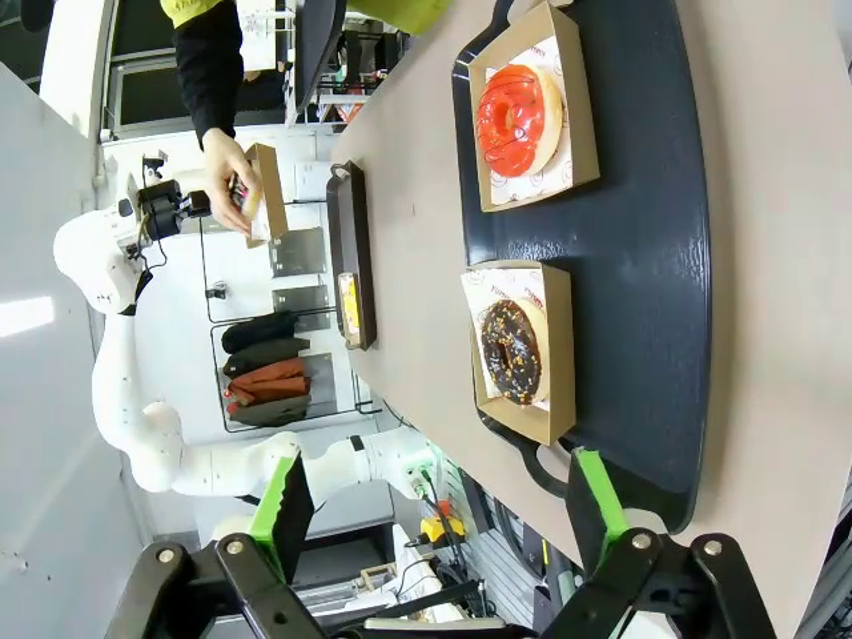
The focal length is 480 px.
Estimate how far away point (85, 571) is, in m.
2.413
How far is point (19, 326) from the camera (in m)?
2.188
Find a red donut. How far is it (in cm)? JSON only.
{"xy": [519, 113], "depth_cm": 33.3}
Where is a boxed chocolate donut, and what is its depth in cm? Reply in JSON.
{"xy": [519, 298], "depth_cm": 39.7}
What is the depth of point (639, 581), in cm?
7.6
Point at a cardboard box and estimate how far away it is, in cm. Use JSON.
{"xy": [542, 23], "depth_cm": 29.6}
